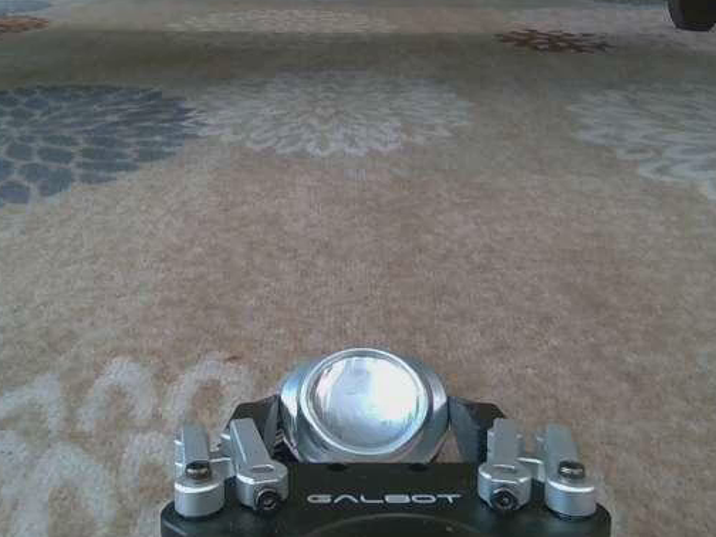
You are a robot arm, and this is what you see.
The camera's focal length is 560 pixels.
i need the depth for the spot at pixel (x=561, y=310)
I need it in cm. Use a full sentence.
From the viewpoint of this photo, the spot at pixel (x=561, y=310) is 32.9 cm away.

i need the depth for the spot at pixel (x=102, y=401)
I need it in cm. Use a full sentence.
From the viewpoint of this photo, the spot at pixel (x=102, y=401) is 25.8 cm away.

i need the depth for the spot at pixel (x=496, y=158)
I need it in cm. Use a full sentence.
From the viewpoint of this photo, the spot at pixel (x=496, y=158) is 53.0 cm away.

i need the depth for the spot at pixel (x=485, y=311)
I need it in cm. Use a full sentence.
From the viewpoint of this photo, the spot at pixel (x=485, y=311) is 32.6 cm away.

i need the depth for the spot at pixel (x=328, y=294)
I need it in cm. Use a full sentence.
From the viewpoint of this photo, the spot at pixel (x=328, y=294) is 33.8 cm away.

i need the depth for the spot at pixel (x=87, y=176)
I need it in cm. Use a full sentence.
From the viewpoint of this photo, the spot at pixel (x=87, y=176) is 47.9 cm away.

